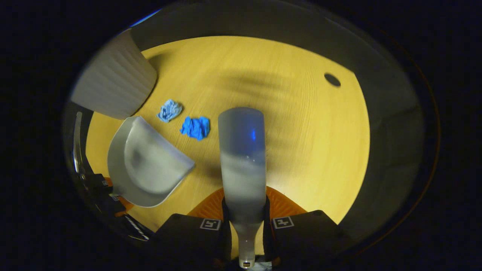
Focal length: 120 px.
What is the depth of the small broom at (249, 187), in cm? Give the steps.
True size ~ 3.3 cm
Edges: (223, 189), (265, 186)
Apparent size = sqrt((265 - 223)**2 + (189 - 186)**2) = 42 px
Distance = focal length * true size / apparent size = 120 * 3.3 / 42 = 9.4 cm
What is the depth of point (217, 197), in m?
0.10
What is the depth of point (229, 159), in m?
0.09
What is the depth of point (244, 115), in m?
0.09
